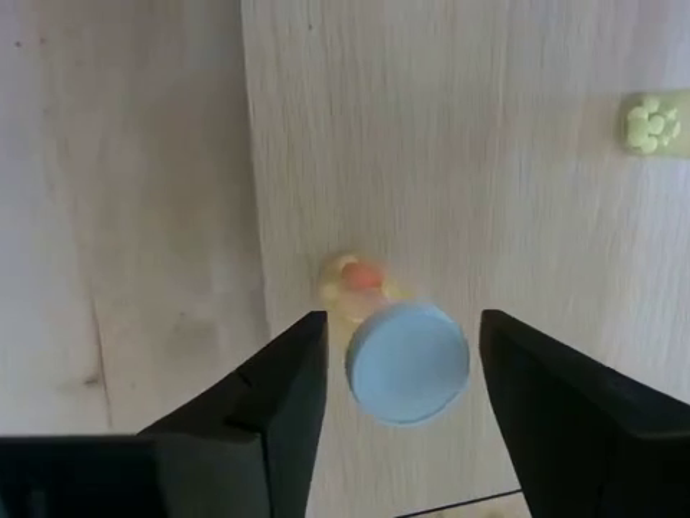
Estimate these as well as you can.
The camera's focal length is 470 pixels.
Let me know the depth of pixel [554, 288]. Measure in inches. Roughly 6.7 inches.
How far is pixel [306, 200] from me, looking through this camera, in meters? 0.145 meters from the camera.
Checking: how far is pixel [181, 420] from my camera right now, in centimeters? Around 6.1 centimeters.
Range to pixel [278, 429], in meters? It's about 0.063 meters away.
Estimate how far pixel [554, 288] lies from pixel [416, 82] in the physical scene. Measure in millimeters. Somewhere around 90 millimeters.
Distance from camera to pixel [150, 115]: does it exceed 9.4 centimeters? yes
